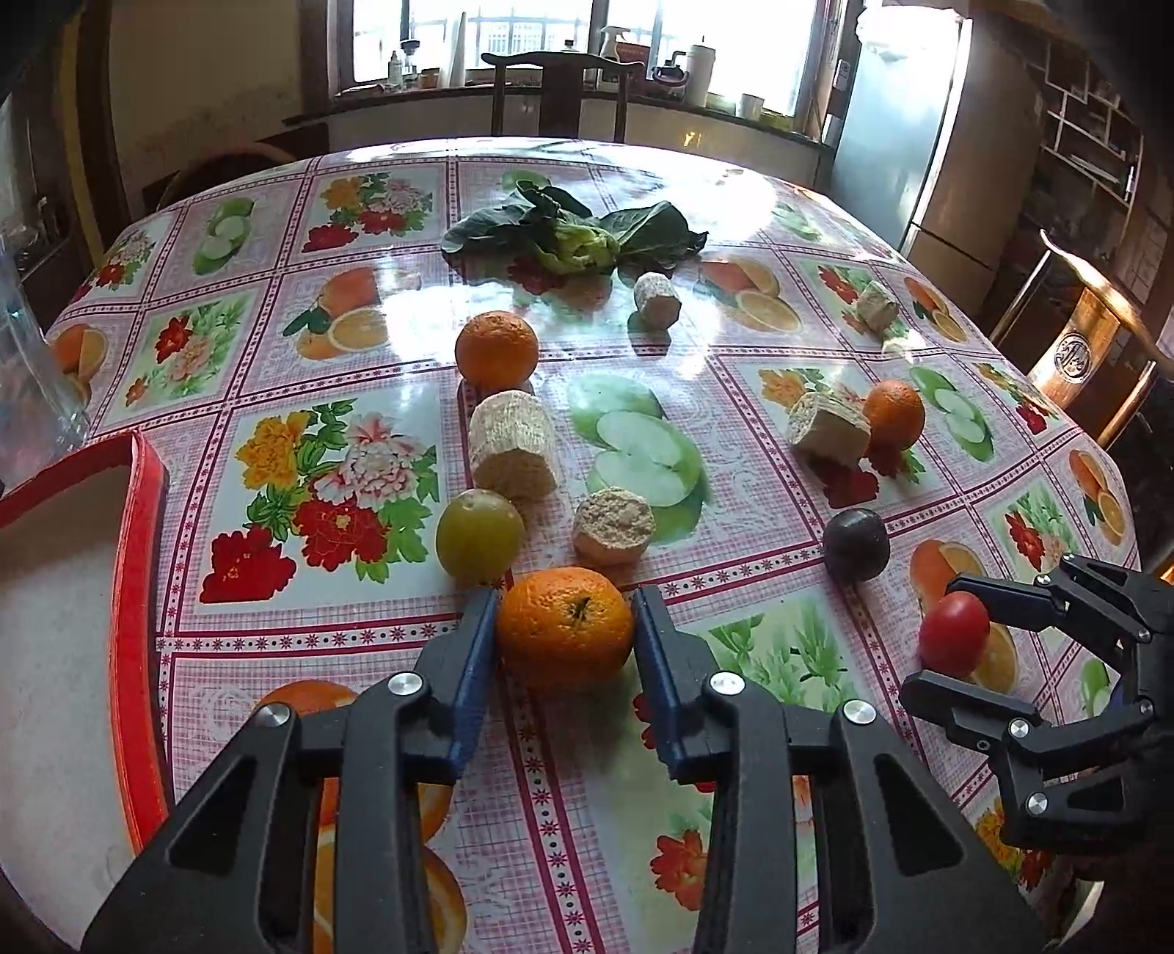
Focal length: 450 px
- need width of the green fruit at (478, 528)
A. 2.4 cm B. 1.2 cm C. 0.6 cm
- A.
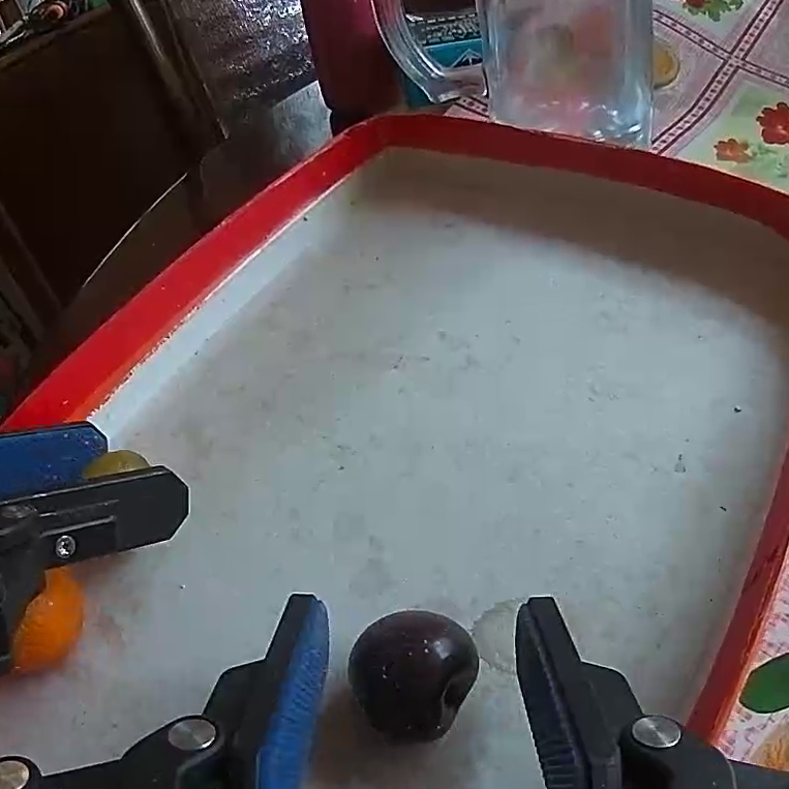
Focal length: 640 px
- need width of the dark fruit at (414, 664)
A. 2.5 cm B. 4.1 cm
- A.
